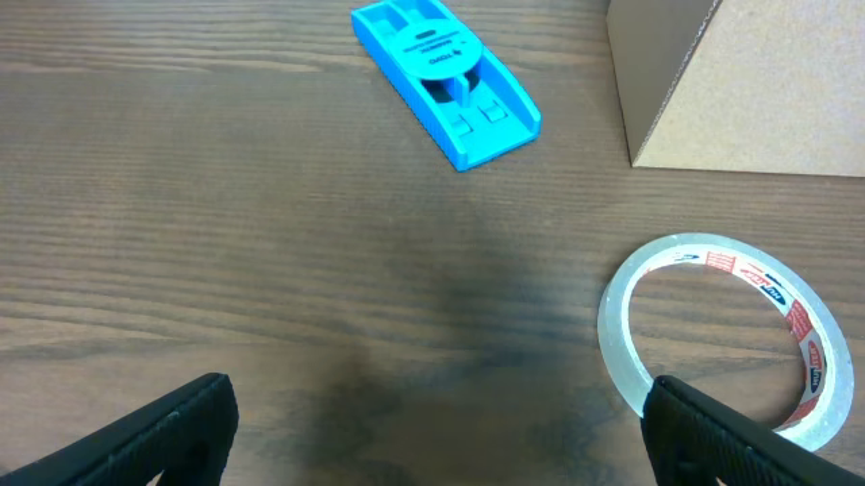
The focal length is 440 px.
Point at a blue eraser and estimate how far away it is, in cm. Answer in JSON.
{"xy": [466, 99], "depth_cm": 24.3}
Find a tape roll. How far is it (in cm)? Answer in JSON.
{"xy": [812, 425], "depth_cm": 15.5}
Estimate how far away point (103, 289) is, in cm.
20.7
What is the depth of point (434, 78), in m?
0.236
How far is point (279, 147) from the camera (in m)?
0.248
